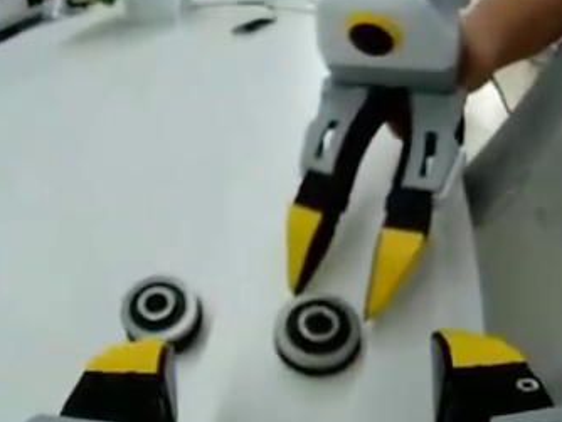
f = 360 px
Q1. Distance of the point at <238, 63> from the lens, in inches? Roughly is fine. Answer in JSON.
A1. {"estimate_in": 18}

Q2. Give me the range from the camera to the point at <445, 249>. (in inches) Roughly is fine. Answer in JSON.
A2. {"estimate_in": 9}

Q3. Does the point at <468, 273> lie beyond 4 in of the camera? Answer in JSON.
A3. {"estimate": true}

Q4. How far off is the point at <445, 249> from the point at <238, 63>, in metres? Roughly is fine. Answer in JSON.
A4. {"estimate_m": 0.38}

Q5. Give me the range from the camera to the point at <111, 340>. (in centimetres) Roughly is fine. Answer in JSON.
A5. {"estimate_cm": 17}

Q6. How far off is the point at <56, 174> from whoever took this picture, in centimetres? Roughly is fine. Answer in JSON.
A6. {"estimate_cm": 28}

